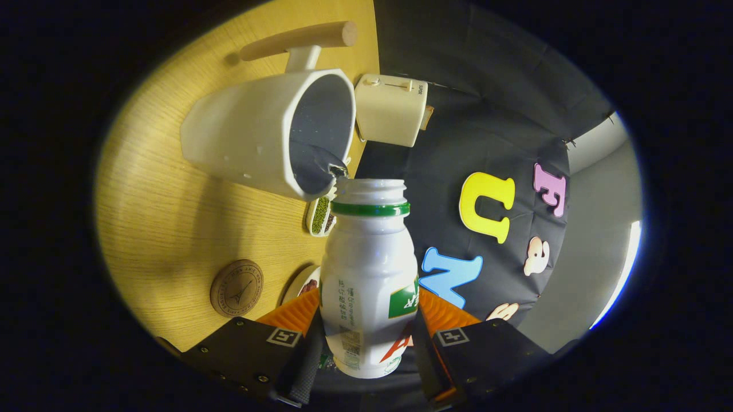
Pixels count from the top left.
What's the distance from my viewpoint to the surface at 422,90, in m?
0.319 meters.
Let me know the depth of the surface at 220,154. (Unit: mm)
67 millimeters.
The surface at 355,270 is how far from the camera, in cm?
8.0 centimeters.
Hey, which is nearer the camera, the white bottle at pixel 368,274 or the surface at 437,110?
The white bottle at pixel 368,274.
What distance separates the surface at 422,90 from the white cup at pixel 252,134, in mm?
415 millimeters.
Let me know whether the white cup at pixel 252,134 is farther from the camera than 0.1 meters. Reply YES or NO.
NO.
